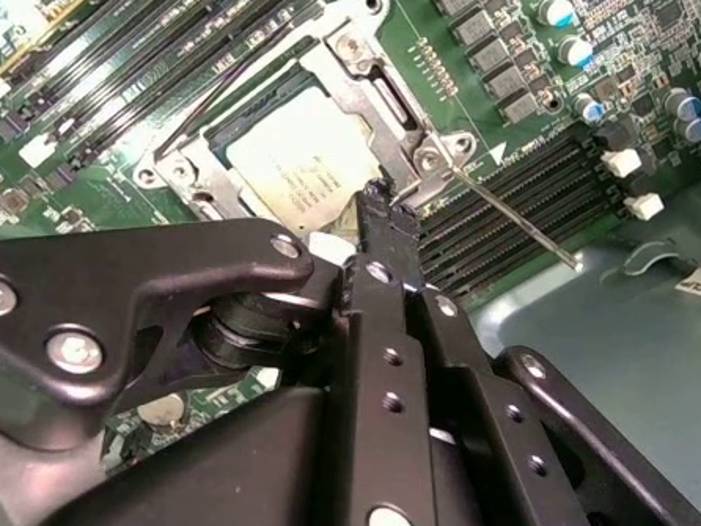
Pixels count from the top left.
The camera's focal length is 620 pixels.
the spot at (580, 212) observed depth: 229 millimeters
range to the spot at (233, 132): 203 millimeters
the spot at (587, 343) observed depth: 215 millimeters
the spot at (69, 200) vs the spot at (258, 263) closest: The spot at (258, 263)
